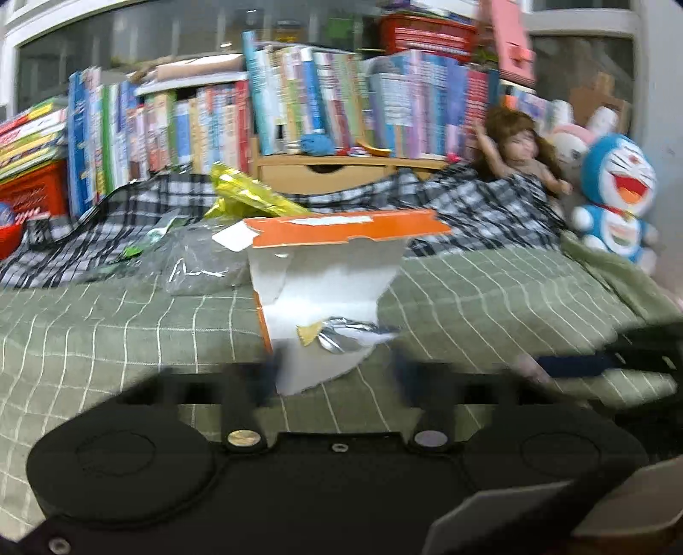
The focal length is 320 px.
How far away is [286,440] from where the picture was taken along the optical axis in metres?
0.060

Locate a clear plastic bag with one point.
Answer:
(201,261)

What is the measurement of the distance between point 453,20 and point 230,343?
0.740m

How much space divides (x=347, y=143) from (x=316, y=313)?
44.6cm

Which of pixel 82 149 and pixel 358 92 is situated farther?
pixel 358 92

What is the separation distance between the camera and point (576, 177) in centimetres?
47.7

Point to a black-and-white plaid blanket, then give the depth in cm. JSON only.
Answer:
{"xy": [483, 214], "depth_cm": 53.6}

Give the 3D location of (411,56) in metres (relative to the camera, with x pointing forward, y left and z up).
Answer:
(0.520, -0.142, 0.419)

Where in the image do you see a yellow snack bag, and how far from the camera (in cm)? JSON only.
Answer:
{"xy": [252, 199], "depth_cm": 29.9}

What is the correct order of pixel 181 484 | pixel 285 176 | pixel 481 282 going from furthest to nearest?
pixel 285 176
pixel 481 282
pixel 181 484

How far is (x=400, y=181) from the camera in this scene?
0.586m

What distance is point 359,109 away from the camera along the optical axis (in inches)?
22.92

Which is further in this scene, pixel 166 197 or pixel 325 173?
pixel 325 173

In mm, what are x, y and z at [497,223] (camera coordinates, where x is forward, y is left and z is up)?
(488, -263, 77)

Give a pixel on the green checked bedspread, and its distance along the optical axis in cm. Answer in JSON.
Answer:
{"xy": [491, 299], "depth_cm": 30.4}

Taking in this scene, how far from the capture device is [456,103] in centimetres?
59.2

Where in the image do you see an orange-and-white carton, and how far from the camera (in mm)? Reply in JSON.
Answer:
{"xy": [337, 273], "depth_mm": 253}

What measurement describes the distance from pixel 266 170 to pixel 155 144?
0.707 ft

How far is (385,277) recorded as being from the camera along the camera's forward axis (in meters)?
0.268

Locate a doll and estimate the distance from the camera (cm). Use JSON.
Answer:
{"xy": [521, 150], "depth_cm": 50.5}

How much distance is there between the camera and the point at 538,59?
0.643 metres

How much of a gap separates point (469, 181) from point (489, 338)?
0.417 metres

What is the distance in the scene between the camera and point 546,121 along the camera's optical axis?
0.579 metres
